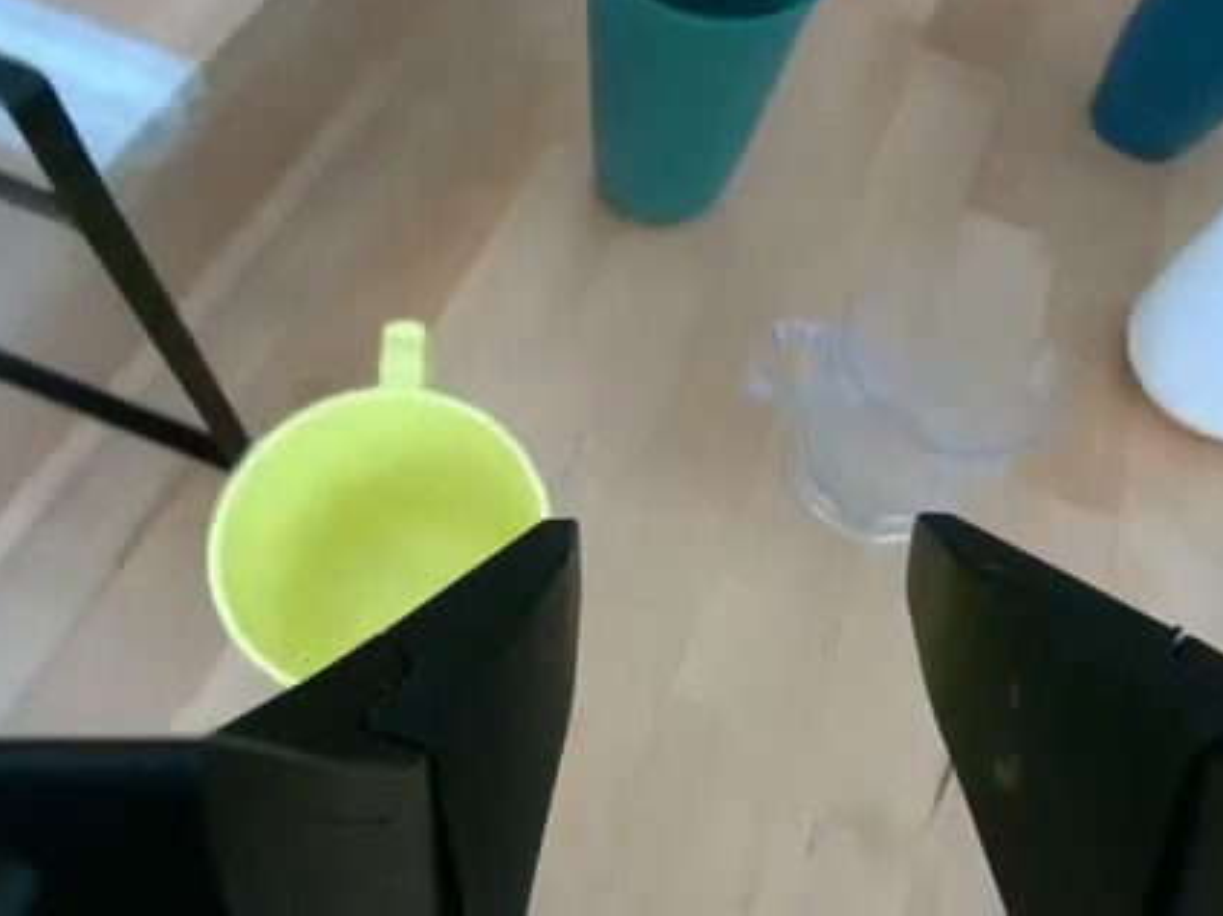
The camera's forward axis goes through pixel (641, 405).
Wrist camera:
camera frame is x right, y down, z forward. where is the handle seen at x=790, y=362, in cm?

6.2, -1.8, 38.7

